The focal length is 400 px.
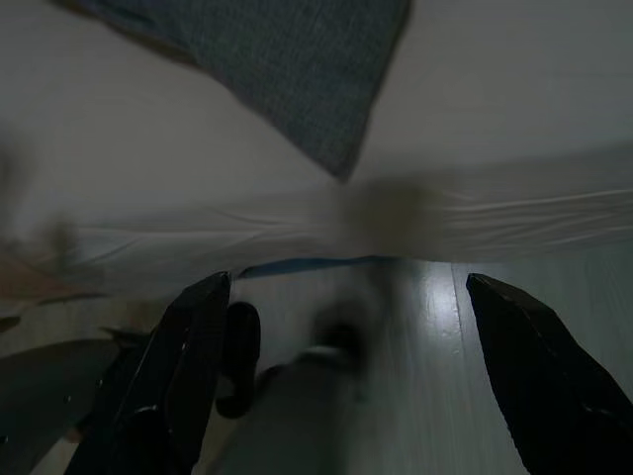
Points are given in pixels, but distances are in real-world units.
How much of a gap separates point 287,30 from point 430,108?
67 mm

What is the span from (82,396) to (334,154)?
1.014 ft

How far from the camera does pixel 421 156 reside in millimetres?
178

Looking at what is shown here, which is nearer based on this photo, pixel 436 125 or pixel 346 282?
pixel 436 125

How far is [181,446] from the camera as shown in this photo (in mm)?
70

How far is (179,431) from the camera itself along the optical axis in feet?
0.230

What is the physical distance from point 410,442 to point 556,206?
47.4 centimetres

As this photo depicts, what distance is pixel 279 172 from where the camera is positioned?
0.189 meters

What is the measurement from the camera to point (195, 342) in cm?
8.0

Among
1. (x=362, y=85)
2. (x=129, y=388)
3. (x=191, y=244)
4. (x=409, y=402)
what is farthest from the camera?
(x=409, y=402)

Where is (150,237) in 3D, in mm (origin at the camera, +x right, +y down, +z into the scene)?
(-95, 2, 228)

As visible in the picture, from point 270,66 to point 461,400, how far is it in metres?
0.545

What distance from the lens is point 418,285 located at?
59.5 cm

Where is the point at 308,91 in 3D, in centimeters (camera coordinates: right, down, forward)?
(-0.4, -5.8, 16.6)

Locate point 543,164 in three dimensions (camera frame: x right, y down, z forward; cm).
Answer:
(10.0, -3.0, 17.6)

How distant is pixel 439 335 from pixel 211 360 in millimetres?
544

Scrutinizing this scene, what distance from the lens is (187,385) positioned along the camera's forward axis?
0.075 m

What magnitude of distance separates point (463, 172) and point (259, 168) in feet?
0.308

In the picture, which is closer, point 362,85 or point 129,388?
point 129,388

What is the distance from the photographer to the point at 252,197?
20.0 centimetres

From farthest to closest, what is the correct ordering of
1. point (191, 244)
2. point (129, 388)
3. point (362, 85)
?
point (191, 244) > point (362, 85) > point (129, 388)

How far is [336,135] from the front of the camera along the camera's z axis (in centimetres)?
17.2

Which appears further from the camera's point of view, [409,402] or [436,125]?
[409,402]
